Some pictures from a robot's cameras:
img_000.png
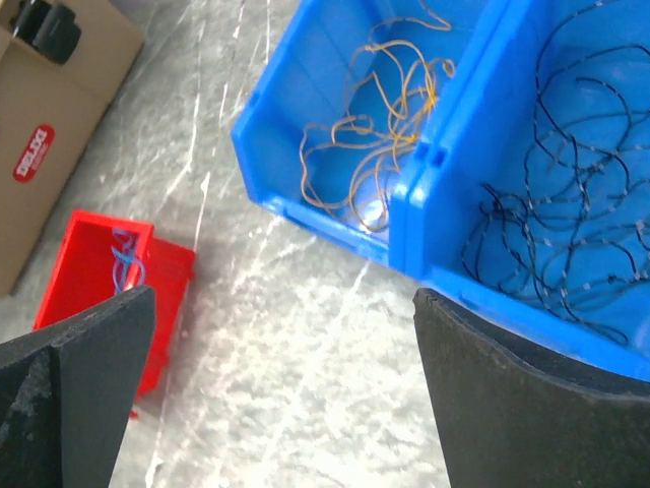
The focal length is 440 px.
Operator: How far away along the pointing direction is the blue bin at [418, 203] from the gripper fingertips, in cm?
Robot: About 10.1 centimeters
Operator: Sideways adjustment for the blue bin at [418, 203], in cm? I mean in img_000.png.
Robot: Right: 7.5 centimeters
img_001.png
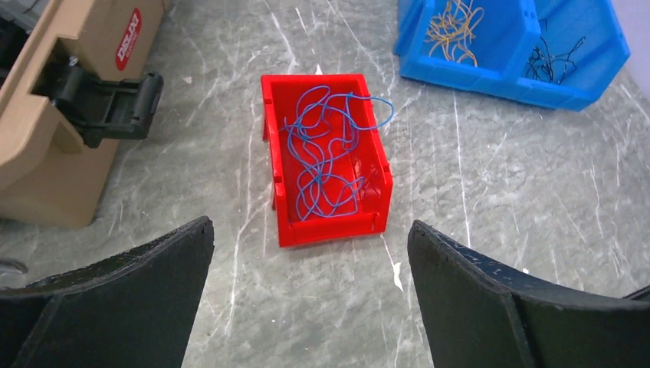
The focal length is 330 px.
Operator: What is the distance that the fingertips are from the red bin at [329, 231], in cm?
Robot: About 20.7 centimeters
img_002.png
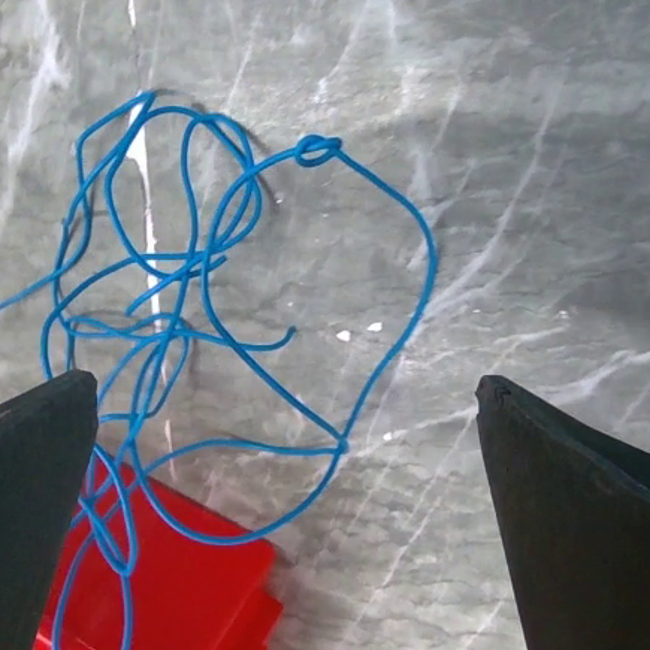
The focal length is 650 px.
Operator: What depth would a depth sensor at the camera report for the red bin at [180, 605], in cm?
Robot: About 21.7 centimeters
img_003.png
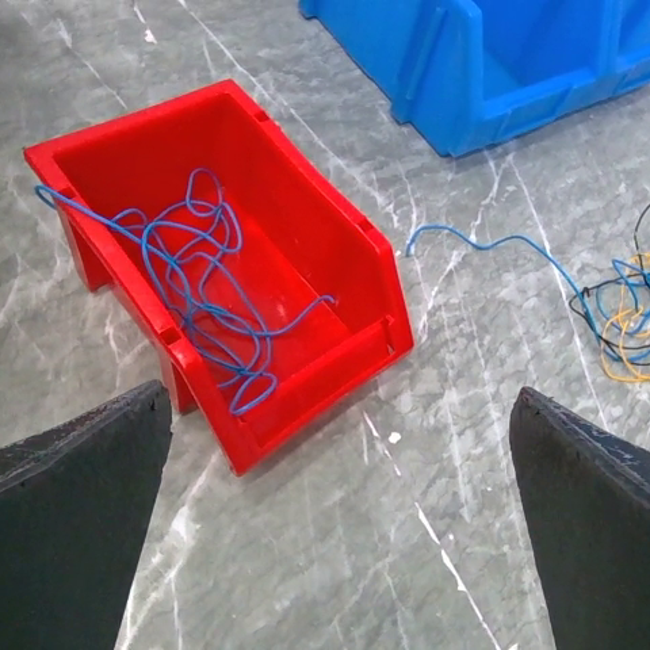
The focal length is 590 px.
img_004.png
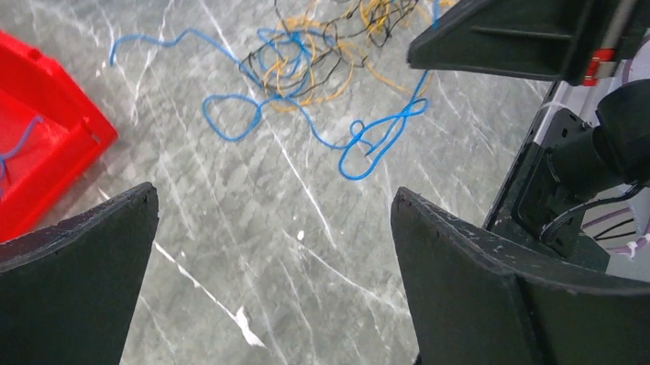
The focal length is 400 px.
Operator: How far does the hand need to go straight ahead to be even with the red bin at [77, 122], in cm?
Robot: About 11.6 centimeters
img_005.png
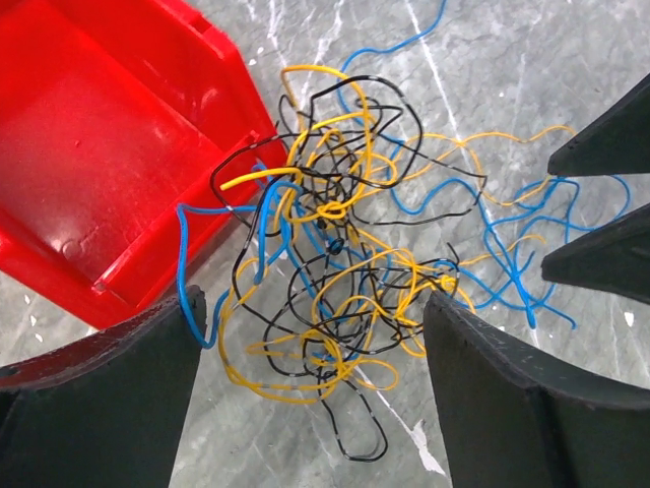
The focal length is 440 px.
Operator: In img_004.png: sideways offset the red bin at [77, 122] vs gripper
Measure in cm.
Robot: Left: 15.3 centimeters
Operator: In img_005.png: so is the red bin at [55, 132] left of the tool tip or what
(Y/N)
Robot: Y
